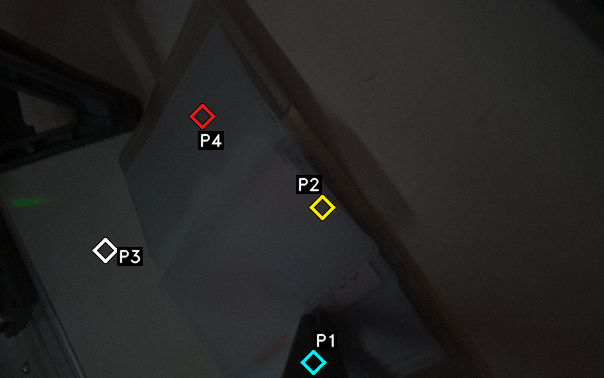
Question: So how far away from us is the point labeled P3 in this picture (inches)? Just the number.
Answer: 6.9

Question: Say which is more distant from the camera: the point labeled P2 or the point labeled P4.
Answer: point labeled P4

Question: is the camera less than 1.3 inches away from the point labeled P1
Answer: No

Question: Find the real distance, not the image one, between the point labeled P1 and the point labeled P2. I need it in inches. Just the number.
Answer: 1.6

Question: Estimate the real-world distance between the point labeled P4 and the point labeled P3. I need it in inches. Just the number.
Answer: 4.8

